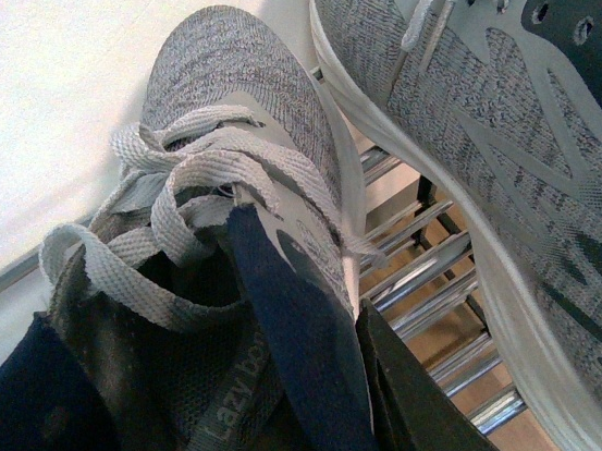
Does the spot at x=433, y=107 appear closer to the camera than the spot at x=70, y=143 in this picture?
Yes
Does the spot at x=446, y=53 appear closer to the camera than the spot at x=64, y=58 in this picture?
Yes
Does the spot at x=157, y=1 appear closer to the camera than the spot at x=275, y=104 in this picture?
No
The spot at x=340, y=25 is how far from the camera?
17.0 centimeters
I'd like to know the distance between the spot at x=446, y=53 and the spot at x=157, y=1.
12.5 centimeters
